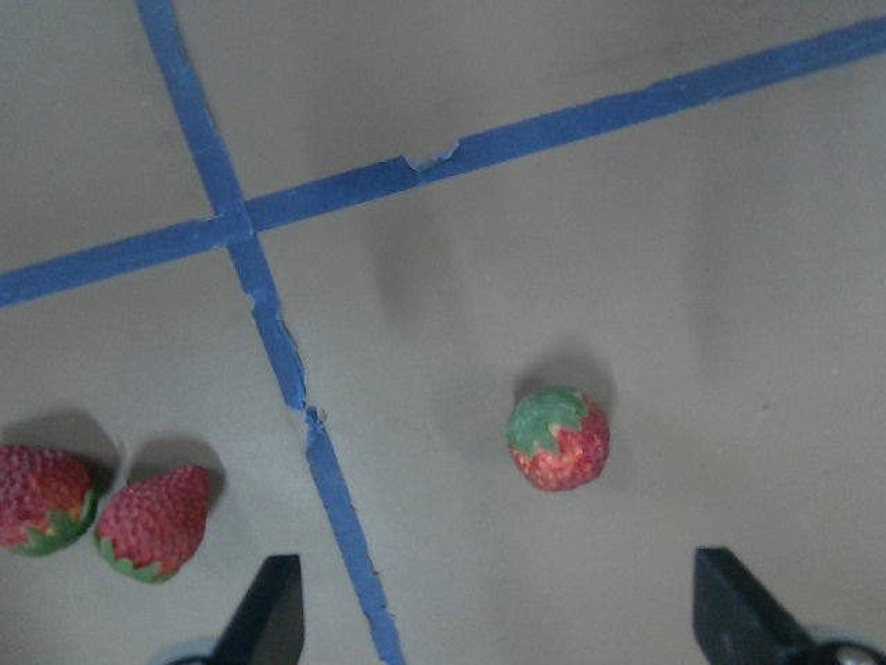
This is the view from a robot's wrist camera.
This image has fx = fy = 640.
<question>what's the in-plane offset to the strawberry at (558, 430) from the tool tip's line</question>
<answer>right by 2.1 centimeters, up by 2.6 centimeters</answer>
<question>After a 2 centimeters push forward along its pointing axis, is the end effector still shy of the strawberry at (558, 430)?</question>
<answer>yes</answer>
